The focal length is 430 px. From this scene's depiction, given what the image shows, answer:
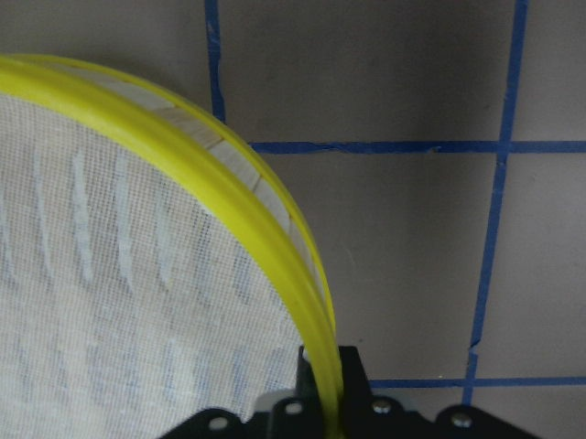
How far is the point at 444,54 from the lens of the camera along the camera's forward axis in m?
0.332

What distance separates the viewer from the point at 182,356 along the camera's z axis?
16.3 cm

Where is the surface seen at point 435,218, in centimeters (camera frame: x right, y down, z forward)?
(12.3, -0.1, 37.4)

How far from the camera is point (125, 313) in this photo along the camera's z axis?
0.162m

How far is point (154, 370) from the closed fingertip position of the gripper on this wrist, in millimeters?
67

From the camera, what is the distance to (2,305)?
165 millimetres

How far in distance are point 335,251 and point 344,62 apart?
160mm

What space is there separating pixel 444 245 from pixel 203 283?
11.24 inches

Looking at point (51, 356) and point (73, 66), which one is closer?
point (73, 66)

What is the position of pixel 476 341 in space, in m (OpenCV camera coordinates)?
(0.176, 0.119, 0.413)

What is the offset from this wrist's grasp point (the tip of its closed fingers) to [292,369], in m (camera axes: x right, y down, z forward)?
(-0.013, -0.003, -0.005)

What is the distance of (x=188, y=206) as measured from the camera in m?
0.137

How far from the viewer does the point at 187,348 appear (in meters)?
0.162

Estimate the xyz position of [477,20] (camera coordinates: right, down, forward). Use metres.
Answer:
(0.140, -0.152, 0.324)

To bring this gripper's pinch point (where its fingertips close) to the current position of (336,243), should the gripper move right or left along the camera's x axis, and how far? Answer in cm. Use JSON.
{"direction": "right", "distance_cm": 2.5}

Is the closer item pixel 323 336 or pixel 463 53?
pixel 323 336

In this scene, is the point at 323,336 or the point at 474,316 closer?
the point at 323,336

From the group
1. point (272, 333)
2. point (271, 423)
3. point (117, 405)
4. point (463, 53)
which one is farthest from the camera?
point (463, 53)

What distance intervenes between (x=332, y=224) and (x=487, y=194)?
135 mm

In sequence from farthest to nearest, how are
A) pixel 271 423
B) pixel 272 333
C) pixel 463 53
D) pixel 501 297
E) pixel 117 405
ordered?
pixel 501 297, pixel 463 53, pixel 117 405, pixel 272 333, pixel 271 423

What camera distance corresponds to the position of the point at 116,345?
16.6 centimetres

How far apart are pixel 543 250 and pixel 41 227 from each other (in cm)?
39.1

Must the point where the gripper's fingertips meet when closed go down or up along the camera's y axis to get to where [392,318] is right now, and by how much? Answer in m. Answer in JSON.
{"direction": "down", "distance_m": 0.037}

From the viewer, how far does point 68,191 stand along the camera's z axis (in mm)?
147

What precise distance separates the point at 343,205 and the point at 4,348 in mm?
264

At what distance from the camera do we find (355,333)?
1.345ft
